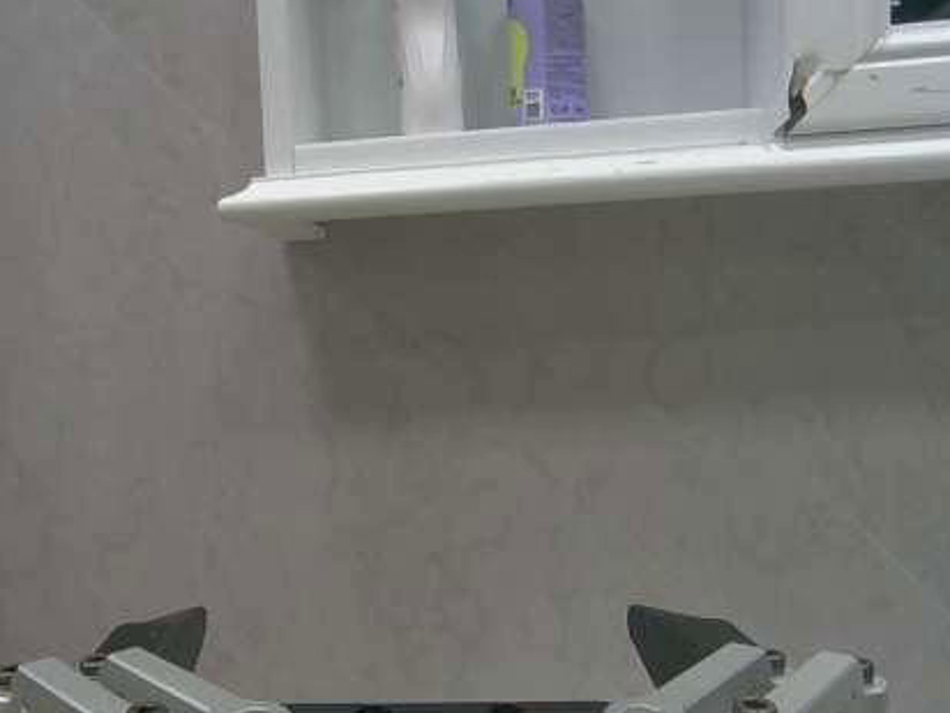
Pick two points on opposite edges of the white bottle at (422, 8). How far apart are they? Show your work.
True size ≈ 3.3 cm
Edges: (395, 10), (455, 6)
Size in pixels = √((455 - 395)² + (10 - 6)²) = 60 px
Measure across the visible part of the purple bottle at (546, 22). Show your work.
True size ≈ 4.0 cm
Edges: (511, 24), (585, 20)
Size in pixels = √((585 - 511)² + (24 - 20)²) = 74 px
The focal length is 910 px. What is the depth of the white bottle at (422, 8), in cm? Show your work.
Depth = focal length · true size / size in pixels = 910 · 3.3 / 60 = 50.0 cm
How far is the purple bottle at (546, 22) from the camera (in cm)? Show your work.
Depth = focal length · true size / size in pixels = 910 · 4.0 / 74 = 49.2 cm
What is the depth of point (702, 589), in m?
0.57
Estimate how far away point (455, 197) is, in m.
0.46
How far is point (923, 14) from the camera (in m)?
0.48
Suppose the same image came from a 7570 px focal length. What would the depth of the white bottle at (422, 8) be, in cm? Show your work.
Depth = focal length · true size / size in pixels = 7570 · 3.3 / 60 = 416.4 cm
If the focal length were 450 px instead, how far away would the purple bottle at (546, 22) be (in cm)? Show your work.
Depth = focal length · true size / size in pixels = 450 · 4.0 / 74 = 24.3 cm
